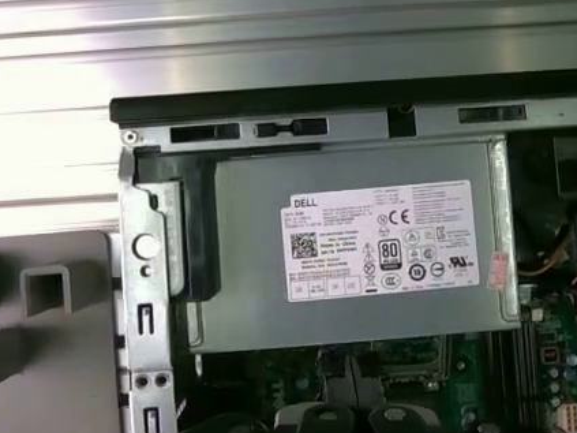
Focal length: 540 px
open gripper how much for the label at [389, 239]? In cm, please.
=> 4.2
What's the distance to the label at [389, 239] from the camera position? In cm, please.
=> 21.6
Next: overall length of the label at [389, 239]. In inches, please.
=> 3.0
